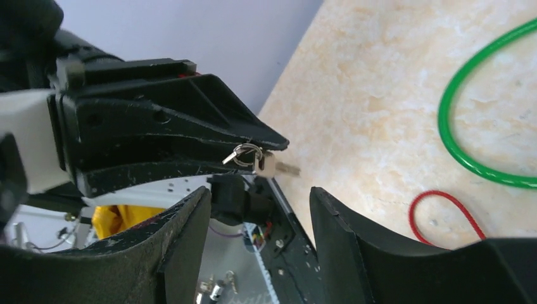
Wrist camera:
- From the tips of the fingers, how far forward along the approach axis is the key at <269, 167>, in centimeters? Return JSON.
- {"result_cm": 3.2}
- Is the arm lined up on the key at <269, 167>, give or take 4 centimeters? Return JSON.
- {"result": true}
